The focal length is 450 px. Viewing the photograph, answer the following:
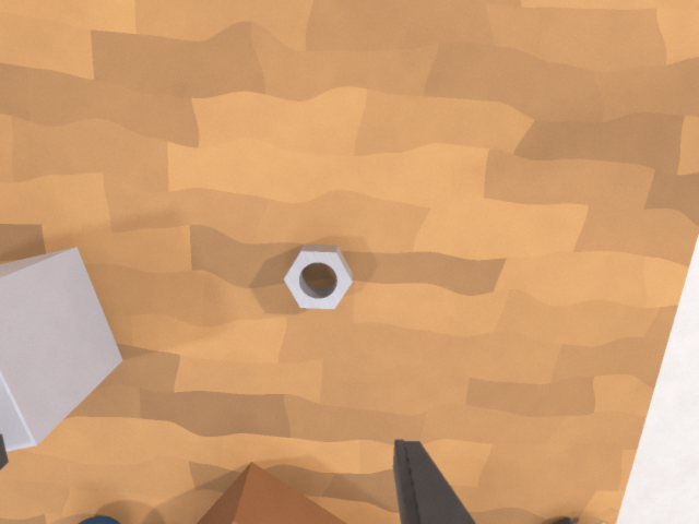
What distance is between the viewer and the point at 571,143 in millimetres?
238

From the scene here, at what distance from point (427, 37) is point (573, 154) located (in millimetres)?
99

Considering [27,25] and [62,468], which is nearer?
[27,25]

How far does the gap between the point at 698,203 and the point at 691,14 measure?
96mm

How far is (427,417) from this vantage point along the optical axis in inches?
11.16

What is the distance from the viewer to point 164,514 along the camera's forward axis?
0.998ft

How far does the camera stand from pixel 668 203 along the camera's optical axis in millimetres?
247

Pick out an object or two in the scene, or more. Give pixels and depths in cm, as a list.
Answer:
- nut (311, 293): 25.0 cm

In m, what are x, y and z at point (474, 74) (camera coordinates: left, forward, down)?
(-0.064, 0.229, -0.096)

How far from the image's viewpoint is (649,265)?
25.6 centimetres

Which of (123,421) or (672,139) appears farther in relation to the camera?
(123,421)

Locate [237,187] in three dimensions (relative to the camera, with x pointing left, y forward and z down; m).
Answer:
(0.061, 0.244, -0.041)

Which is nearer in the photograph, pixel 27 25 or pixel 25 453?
pixel 27 25

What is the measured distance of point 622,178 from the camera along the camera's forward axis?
0.797ft

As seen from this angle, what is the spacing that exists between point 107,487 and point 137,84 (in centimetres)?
25.6

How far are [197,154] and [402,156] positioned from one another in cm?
11.0

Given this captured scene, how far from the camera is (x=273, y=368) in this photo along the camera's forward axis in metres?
0.27

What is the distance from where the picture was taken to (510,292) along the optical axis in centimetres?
26.1
